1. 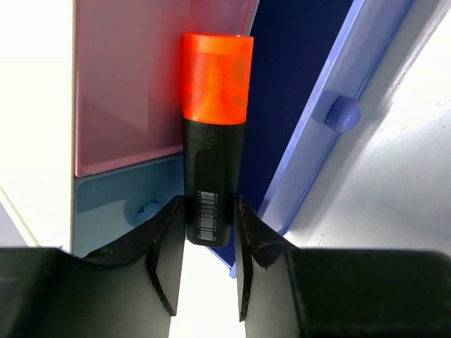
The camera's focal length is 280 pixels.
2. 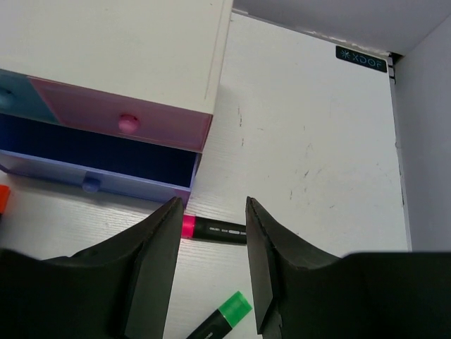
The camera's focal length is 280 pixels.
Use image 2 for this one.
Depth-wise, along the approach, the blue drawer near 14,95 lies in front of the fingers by 129 millimetres.
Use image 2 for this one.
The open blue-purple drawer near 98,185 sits 215 millimetres from the gripper's fingertips.
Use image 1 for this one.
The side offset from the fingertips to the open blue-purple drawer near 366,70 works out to 88 millimetres right.
